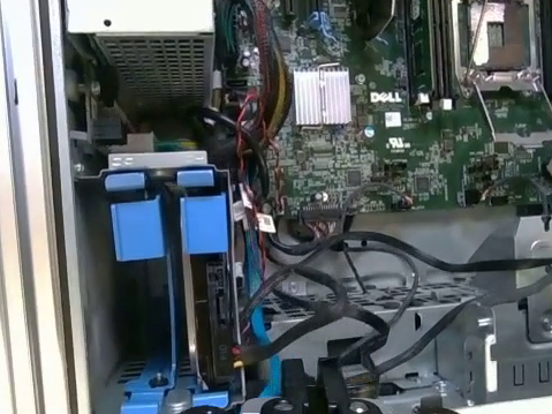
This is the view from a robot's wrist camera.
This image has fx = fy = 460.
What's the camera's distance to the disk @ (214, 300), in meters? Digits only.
0.214

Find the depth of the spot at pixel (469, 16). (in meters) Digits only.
0.387

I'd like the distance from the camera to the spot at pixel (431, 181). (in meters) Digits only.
0.379

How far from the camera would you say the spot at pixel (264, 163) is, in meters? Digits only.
0.281

